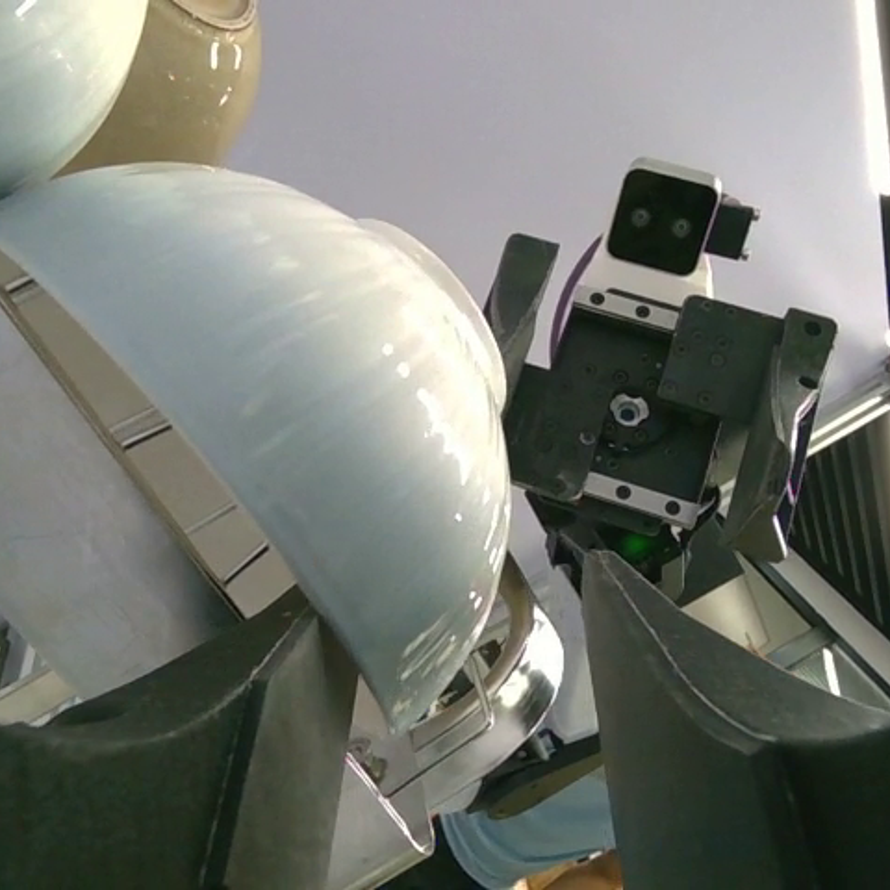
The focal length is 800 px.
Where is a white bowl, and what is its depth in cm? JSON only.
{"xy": [284, 332], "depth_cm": 11.3}
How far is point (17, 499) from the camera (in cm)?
12.0
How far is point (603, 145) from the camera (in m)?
0.706
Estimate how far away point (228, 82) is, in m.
0.252
